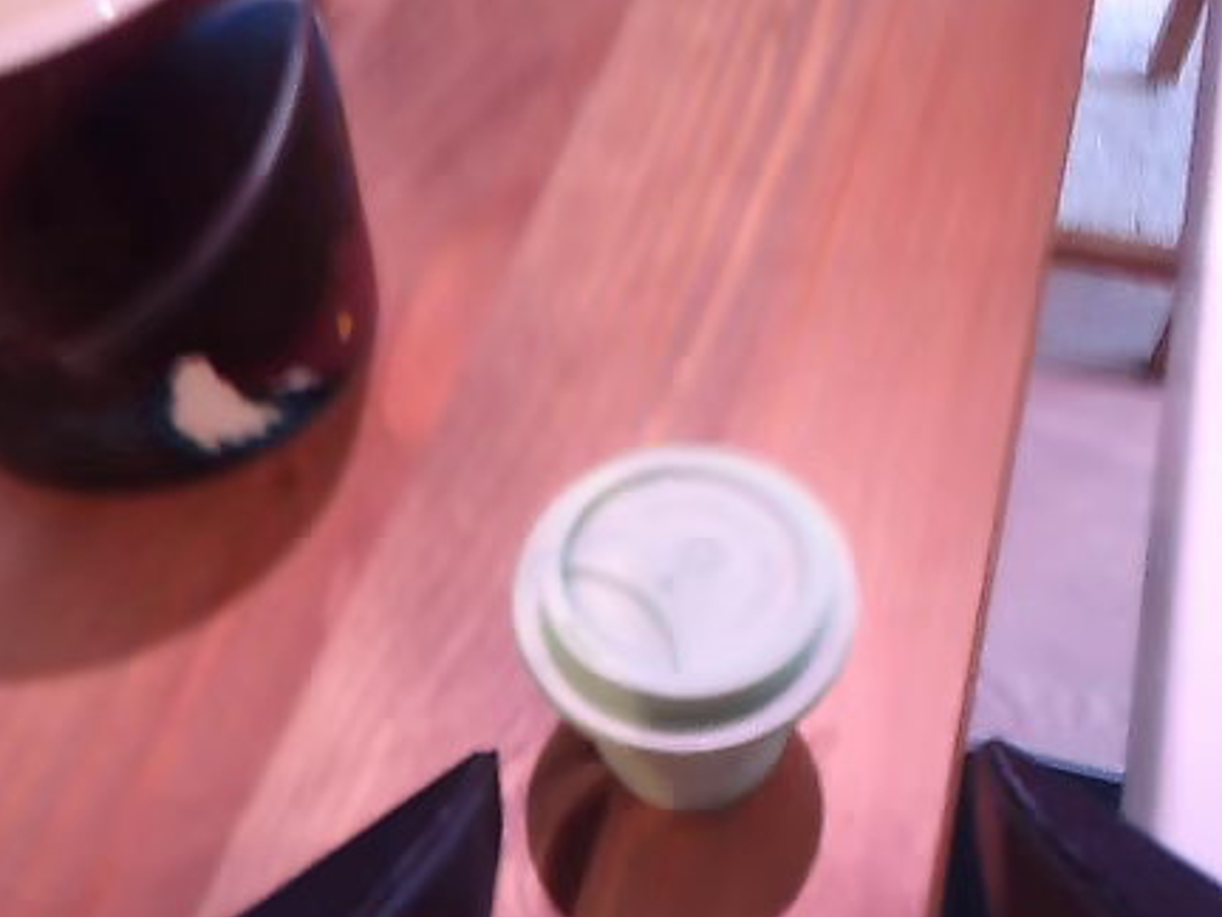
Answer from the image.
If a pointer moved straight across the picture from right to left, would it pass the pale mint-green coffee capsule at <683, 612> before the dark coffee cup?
yes

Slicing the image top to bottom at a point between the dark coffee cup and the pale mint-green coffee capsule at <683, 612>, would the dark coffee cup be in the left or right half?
left

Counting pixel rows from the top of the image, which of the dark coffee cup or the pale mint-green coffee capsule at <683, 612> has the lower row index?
the dark coffee cup

